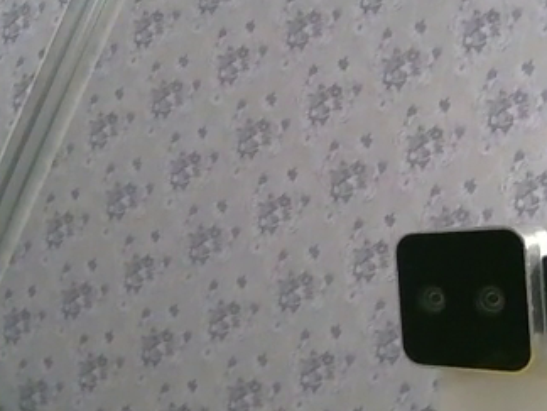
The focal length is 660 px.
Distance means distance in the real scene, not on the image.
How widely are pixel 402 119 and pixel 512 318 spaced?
0.530 m

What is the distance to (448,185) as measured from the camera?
678 mm

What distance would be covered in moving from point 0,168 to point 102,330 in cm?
22.8

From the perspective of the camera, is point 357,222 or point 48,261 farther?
point 48,261

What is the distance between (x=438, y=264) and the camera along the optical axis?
0.657 ft

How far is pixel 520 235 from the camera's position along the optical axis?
0.184 m

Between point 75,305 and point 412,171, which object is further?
point 75,305

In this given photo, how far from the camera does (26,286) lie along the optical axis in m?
0.804

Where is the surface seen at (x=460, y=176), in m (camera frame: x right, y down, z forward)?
(0.189, -0.029, 0.676)

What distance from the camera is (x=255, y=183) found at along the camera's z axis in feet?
2.407

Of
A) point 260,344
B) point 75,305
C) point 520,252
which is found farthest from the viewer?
point 75,305

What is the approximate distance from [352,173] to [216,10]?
24.4cm

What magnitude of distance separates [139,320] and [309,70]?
0.342 m

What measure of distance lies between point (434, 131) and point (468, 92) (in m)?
0.051

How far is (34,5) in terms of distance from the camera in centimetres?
73.2

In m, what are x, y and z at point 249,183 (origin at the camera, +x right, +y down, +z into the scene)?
(-0.027, -0.024, 0.736)

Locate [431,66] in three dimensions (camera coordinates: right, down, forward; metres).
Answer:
(0.163, -0.143, 0.691)

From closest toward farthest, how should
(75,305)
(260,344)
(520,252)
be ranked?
(520,252)
(260,344)
(75,305)

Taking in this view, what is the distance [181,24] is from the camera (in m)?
0.771

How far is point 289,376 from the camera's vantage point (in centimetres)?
70.8

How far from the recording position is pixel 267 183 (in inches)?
28.74

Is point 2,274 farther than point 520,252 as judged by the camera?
Yes

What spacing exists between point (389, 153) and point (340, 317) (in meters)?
0.179
